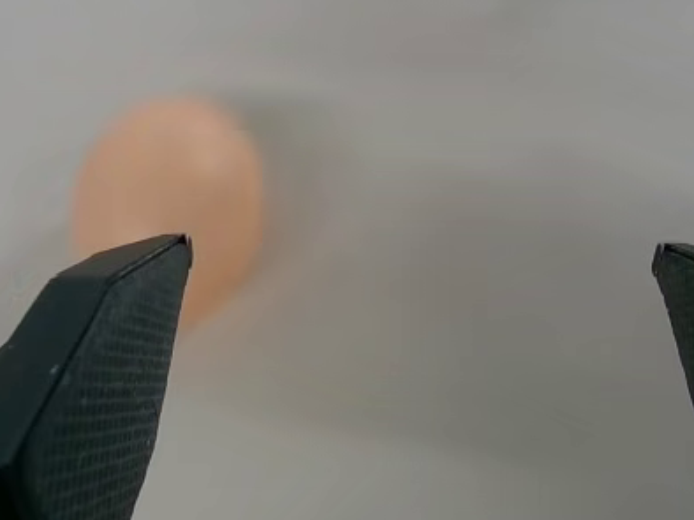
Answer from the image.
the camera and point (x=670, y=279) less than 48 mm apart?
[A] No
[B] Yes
A

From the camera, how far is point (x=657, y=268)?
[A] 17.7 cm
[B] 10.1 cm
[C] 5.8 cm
B

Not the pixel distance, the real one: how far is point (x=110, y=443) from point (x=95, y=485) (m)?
0.005 m

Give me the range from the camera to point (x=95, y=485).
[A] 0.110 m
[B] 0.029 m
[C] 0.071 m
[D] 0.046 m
C

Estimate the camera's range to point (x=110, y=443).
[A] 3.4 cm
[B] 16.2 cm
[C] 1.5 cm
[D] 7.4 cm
D

